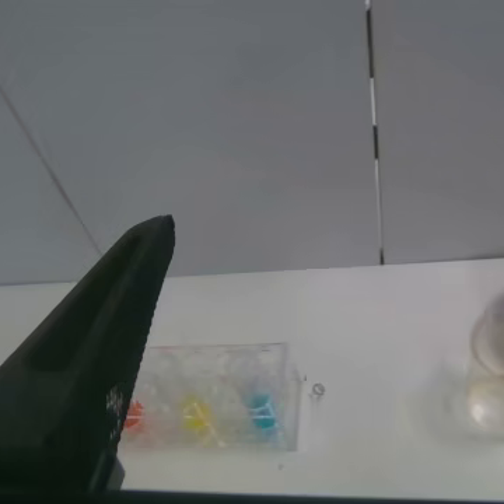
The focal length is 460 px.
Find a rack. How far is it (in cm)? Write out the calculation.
Location: (209, 367)
Endpoints: (211, 446), (215, 346)
Size in pixels = sqrt((215 - 211)^2 + (446 - 346)^2) = 100 px
True size ≈ 10.5 cm
Depth = focal length * true size / size in pixels = 460 * 10.5 / 100 = 48.3 cm
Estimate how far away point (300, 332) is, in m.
0.568
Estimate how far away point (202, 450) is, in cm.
47.4
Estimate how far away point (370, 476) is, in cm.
43.2
